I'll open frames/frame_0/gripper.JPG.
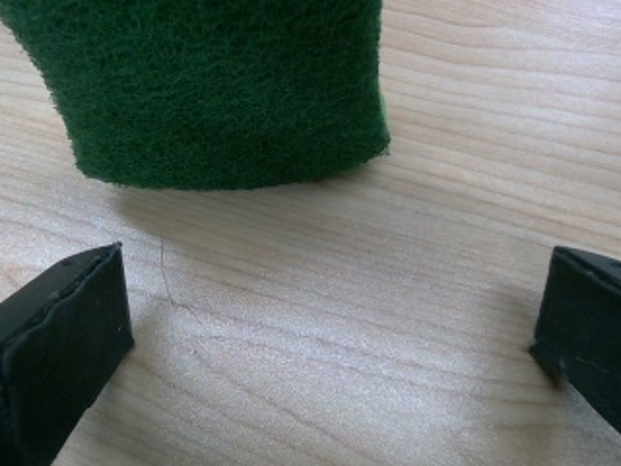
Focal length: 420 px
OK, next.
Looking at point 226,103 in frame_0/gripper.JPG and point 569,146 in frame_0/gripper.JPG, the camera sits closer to point 226,103 in frame_0/gripper.JPG.
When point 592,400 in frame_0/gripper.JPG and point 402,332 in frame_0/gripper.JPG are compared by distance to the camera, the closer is point 592,400 in frame_0/gripper.JPG.
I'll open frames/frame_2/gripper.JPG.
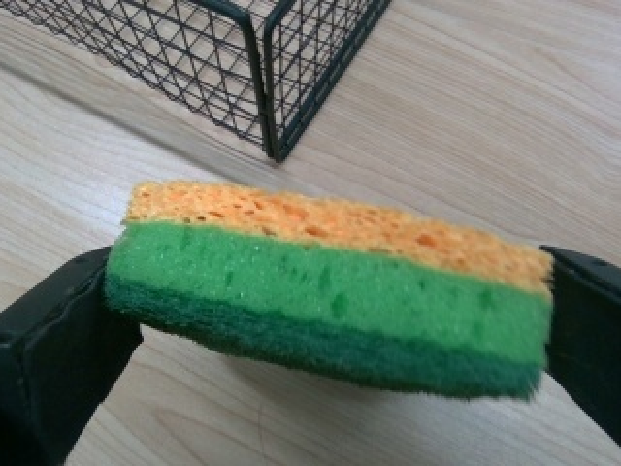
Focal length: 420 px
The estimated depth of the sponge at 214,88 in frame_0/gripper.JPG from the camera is 7.8 centimetres.
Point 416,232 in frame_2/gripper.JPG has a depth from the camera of 7.1 centimetres.
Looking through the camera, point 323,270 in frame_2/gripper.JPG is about 6.9 centimetres away.
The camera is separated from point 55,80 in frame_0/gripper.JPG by 7.5 centimetres.
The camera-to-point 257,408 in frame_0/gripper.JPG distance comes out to 8.9 centimetres.
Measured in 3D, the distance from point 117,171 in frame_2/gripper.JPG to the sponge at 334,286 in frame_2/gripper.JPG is 15.4 centimetres.
